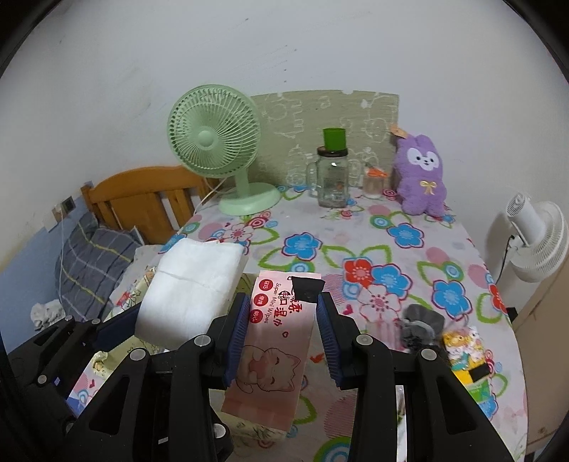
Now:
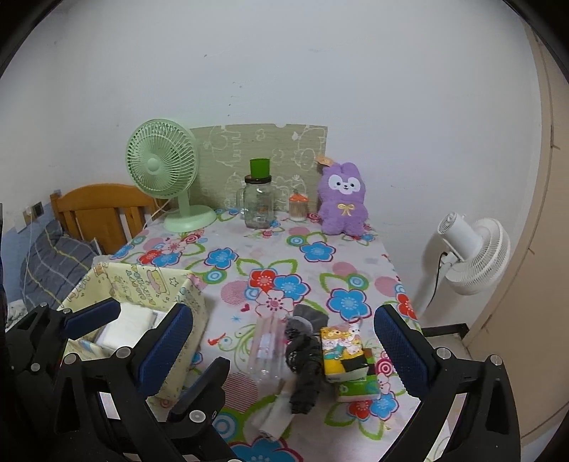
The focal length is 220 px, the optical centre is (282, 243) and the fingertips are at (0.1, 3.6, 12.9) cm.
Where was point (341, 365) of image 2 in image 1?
[469, 376]
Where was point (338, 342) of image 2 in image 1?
[463, 349]
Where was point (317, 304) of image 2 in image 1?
[423, 300]
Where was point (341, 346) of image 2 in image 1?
[466, 354]
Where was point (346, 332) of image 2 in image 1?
[468, 337]
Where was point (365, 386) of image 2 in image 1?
[480, 393]
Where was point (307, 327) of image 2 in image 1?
[429, 333]
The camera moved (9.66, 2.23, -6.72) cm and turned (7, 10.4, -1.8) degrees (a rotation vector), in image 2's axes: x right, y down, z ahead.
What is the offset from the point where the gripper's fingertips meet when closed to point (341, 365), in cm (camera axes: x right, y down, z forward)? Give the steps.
In image 1: (469, 376)
Lens distortion: too large to triangulate
Estimated depth ≈ 21.1 cm
Right of the camera ≈ 6.5 cm
Down from the camera ≈ 13.6 cm
Offset = (right, down, depth) − fingertips = (6.5, 13.6, 21.1) − (0.1, 3.6, 12.9) = (6.4, 10.0, 8.2) cm
Between the fingers? no
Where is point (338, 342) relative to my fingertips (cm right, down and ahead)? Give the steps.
In image 1: (463, 349)
Lens distortion: too large to triangulate
Estimated depth ≈ 24.2 cm
Right of the camera ≈ 6.8 cm
Down from the camera ≈ 12.0 cm
Offset = (right, down, depth) − fingertips = (6.8, 12.0, 24.2) − (0.1, 3.6, 12.9) = (6.7, 8.4, 11.3) cm
Between the fingers? no
